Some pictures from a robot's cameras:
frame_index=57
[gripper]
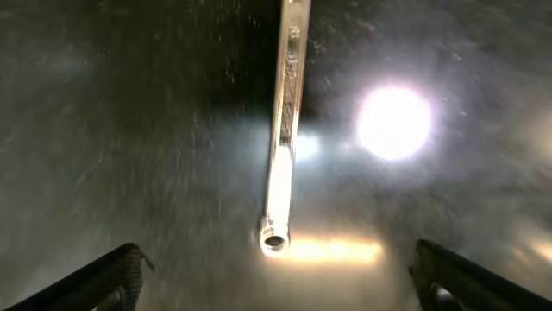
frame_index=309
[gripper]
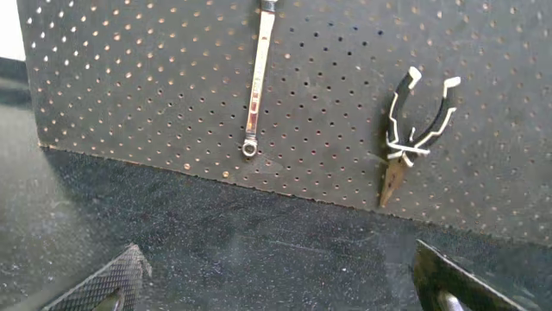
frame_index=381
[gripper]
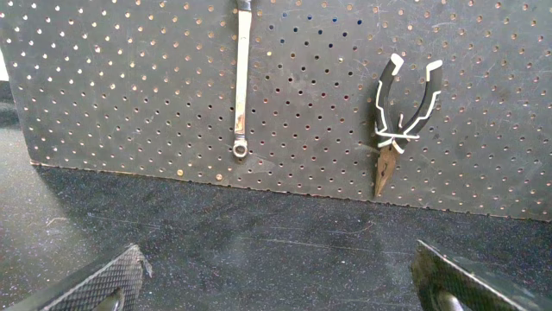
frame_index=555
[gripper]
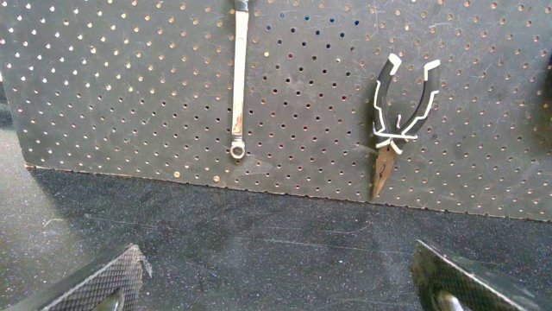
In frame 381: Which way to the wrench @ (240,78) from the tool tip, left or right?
I'm going with left.
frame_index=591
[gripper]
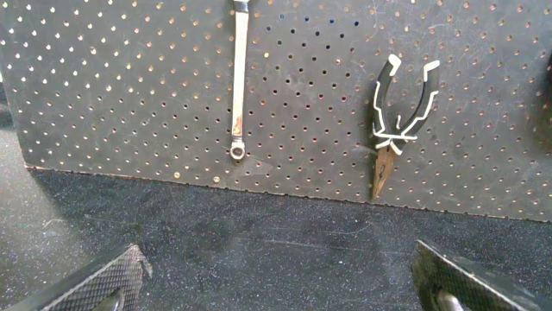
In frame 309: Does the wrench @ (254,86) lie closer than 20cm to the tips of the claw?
no
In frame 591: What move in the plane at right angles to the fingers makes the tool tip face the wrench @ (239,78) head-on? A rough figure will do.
That's 5cm to the left and 1cm up.
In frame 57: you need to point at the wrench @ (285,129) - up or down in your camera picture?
Direction: up.
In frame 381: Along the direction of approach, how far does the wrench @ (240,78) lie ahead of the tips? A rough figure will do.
24cm from the fingertips.
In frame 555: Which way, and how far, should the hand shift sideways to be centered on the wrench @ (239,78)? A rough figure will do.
For the wrench @ (239,78): 5cm to the left.
